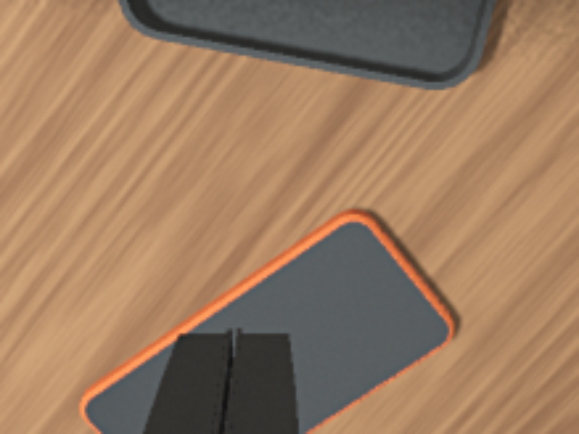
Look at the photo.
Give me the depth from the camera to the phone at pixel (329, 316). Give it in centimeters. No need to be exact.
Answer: 46 cm.
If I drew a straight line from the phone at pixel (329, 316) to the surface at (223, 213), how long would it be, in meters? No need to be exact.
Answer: 0.06 m.
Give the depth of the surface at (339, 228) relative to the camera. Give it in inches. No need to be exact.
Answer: 18 in.
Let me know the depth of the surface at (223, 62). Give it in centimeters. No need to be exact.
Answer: 43 cm.
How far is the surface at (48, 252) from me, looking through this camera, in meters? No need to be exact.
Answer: 0.46 m.
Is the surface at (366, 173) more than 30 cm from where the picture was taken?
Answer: Yes.
